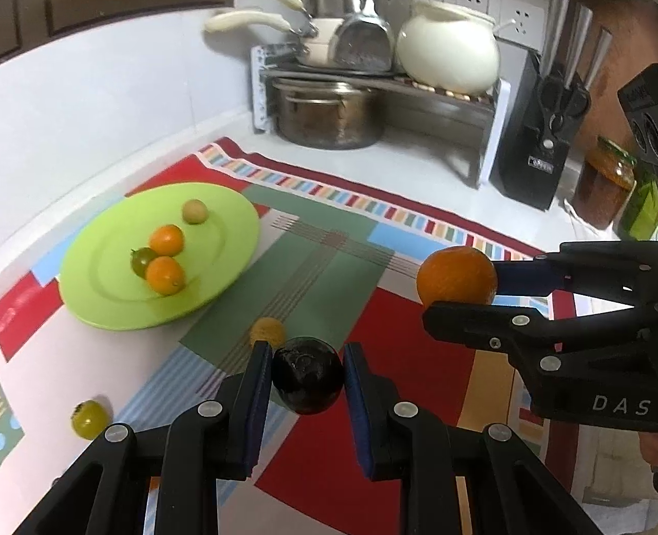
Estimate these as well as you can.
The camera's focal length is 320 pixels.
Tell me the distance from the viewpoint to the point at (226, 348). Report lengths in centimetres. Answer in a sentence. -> The point at (226, 348) sits about 22.1cm away.
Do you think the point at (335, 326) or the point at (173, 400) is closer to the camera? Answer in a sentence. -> It looks like the point at (173, 400) is nearer.
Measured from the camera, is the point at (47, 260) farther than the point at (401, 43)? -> no
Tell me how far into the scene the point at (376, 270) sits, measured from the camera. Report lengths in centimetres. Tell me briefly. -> About 29.0cm.
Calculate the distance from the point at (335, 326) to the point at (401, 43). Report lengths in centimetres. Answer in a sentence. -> My estimate is 39.2cm.
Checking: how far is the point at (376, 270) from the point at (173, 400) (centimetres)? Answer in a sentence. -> I get 20.4cm.
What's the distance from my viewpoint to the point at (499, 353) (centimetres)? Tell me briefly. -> Maybe 22.7cm.
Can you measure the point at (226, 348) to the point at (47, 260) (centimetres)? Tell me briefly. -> 25.1cm
